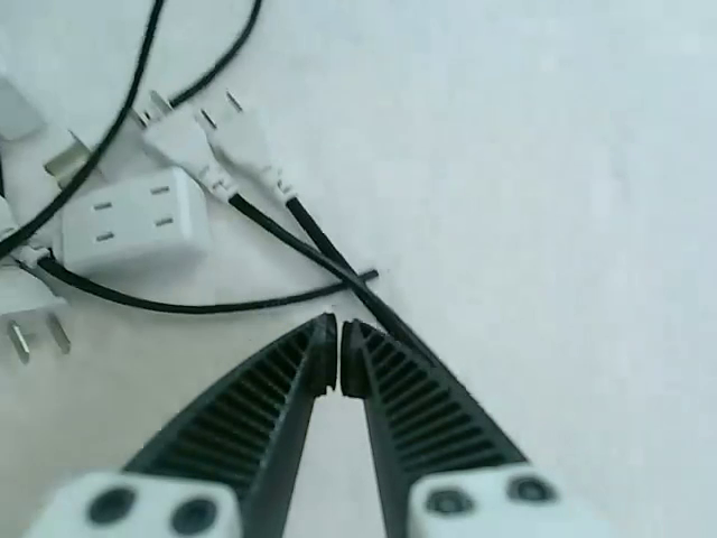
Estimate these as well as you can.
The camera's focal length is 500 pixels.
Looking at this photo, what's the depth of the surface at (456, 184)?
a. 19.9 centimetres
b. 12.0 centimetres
a
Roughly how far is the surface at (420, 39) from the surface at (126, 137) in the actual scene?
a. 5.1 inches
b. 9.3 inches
a
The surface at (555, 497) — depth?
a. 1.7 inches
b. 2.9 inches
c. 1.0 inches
b
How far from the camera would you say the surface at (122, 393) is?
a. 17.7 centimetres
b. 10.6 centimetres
a
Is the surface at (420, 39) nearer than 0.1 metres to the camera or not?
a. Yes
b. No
b
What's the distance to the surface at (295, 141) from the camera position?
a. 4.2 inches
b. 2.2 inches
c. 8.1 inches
c
